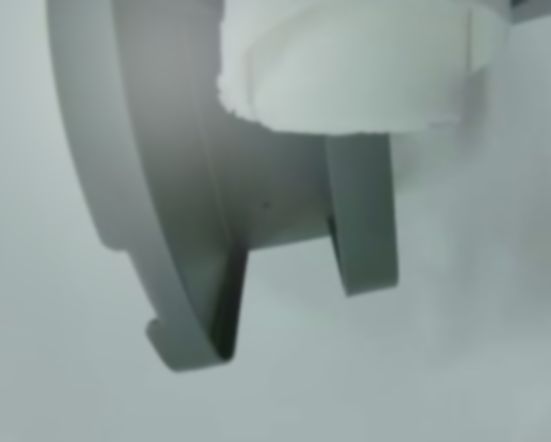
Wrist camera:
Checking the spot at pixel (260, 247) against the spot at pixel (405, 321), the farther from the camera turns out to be the spot at pixel (405, 321).
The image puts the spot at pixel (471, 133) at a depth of sixteen centimetres.
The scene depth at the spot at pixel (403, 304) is twenty-one centimetres.
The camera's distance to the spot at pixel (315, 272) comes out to twenty centimetres.
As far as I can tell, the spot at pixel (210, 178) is sixteen centimetres from the camera.
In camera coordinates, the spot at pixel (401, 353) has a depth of twenty-four centimetres.
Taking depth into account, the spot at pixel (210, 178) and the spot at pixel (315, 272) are nine centimetres apart.
